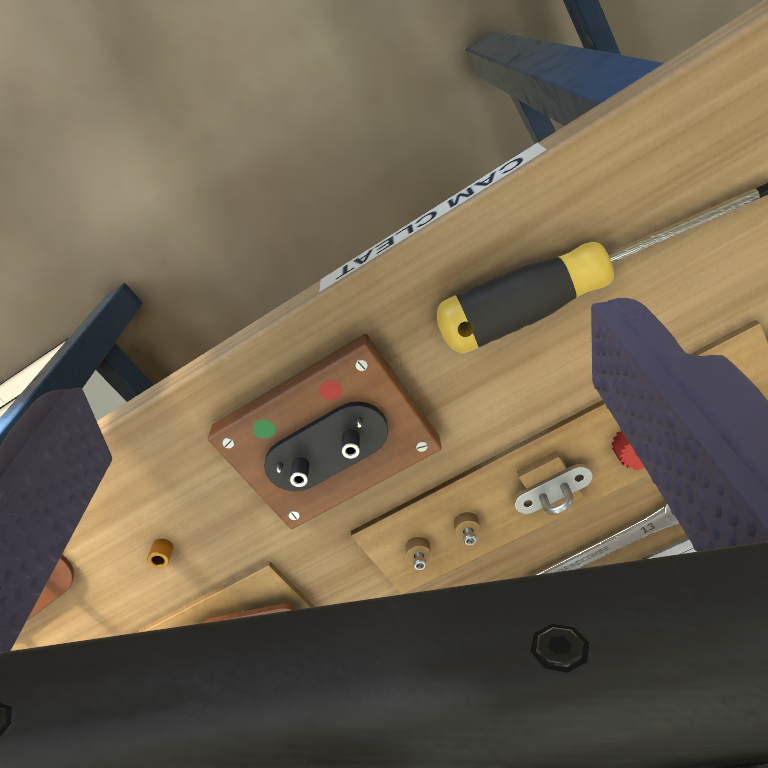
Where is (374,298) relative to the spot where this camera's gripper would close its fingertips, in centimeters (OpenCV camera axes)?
(0.4, -5.1, 25.3)

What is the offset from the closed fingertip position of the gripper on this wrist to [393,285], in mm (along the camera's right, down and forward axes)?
(15, -58, 250)

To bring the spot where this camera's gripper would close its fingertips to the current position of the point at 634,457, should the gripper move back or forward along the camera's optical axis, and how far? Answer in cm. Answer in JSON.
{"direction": "forward", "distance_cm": 29.0}

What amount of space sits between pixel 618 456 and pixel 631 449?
0.01 m

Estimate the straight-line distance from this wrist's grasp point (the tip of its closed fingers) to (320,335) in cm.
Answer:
26.7

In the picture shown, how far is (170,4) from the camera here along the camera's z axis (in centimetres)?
104.0

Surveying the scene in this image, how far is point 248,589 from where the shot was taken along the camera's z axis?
50.7cm

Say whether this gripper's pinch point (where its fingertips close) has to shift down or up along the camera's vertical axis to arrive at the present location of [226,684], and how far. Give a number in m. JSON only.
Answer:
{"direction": "down", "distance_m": 0.026}

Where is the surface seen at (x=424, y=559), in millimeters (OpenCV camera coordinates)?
(28, 122, 476)

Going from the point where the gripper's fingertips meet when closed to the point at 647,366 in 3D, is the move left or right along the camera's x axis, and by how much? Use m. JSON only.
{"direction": "right", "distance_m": 0.055}

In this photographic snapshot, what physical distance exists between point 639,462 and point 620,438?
0.02m

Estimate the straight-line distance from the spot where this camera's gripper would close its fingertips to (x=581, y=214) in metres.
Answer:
0.28

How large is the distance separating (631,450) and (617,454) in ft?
0.04

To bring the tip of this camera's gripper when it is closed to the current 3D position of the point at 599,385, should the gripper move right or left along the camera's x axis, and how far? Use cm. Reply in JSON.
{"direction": "right", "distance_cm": 5.5}

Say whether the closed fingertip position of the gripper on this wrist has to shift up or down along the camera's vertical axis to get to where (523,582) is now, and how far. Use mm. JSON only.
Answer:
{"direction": "down", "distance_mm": 19}

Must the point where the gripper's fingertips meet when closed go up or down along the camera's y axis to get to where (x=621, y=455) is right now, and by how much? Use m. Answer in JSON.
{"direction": "down", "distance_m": 0.046}

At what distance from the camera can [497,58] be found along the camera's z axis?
0.85 m

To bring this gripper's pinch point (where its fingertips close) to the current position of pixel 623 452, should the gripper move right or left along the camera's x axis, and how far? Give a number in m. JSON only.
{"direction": "right", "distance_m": 0.163}

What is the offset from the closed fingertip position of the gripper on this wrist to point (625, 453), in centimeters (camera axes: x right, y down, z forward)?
(16.5, 4.5, 28.8)

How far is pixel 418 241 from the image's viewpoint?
1.280ft
